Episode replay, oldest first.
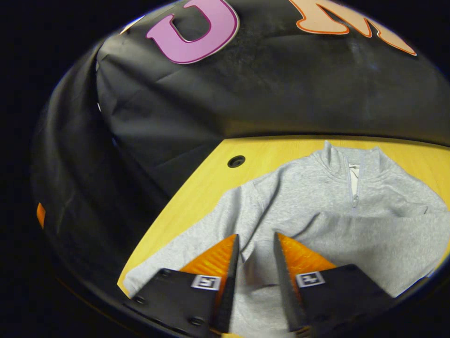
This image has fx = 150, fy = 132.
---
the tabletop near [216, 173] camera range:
0.419m
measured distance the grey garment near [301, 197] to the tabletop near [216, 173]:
0.248m
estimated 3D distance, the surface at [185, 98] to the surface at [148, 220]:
0.688m
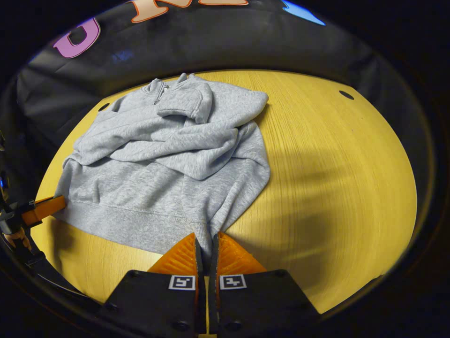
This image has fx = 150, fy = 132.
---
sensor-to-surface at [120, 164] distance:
0.181m
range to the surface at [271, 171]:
0.182m
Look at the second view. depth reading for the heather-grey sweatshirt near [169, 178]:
0.166m
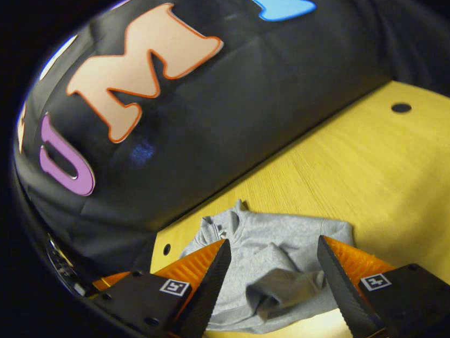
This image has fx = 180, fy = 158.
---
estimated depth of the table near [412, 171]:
0.150m
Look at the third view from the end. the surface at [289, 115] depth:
0.348m
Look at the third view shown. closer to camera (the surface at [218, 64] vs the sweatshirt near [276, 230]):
the sweatshirt near [276, 230]
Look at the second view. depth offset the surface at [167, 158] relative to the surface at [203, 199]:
0.025m
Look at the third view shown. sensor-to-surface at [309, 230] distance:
0.216m
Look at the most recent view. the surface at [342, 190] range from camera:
0.245m
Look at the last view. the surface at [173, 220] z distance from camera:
0.598m
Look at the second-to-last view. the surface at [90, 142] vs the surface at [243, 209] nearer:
the surface at [243, 209]
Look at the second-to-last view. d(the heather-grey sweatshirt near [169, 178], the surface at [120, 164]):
0.093m
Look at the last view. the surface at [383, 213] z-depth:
0.161m
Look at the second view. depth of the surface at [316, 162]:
0.181m
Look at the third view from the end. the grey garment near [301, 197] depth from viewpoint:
0.224m
